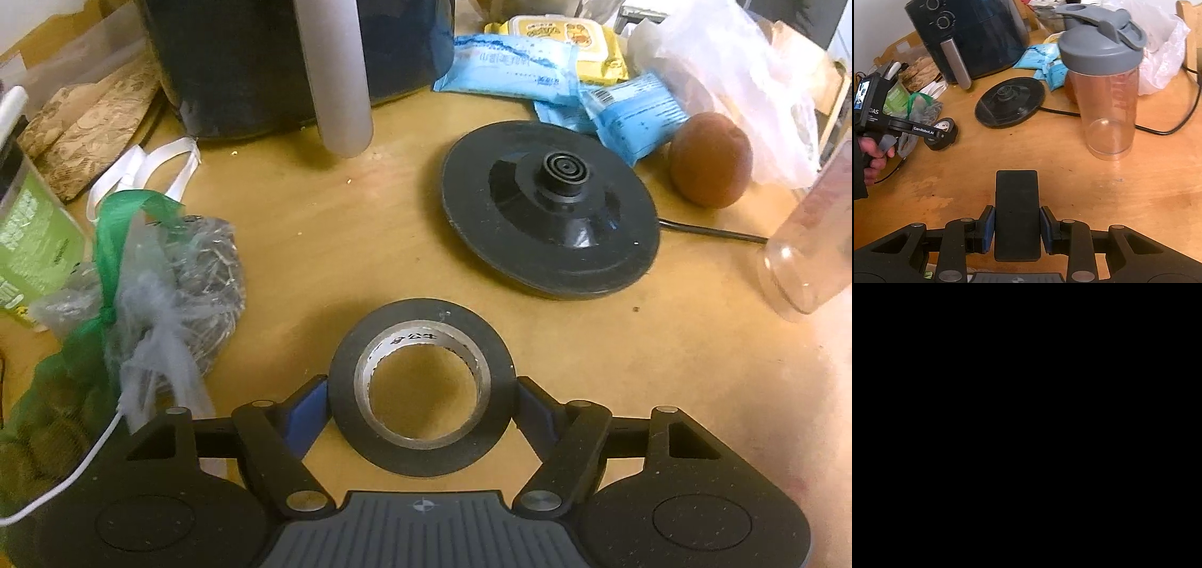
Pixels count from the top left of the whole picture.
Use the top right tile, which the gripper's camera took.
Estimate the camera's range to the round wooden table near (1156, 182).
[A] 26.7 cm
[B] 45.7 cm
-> A
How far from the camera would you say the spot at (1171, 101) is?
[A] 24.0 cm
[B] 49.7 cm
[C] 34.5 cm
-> C
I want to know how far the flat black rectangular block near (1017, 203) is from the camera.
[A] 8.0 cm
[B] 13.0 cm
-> B
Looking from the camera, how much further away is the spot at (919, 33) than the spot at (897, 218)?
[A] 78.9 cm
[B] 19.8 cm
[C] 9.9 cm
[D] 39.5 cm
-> B
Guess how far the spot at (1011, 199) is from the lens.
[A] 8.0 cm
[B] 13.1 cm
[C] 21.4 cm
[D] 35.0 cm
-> B
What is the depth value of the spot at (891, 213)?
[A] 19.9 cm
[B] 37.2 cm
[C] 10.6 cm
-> B
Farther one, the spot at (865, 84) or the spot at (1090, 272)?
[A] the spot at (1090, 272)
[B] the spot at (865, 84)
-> B
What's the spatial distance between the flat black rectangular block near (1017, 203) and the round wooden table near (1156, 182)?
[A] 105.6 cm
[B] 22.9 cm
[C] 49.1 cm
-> B
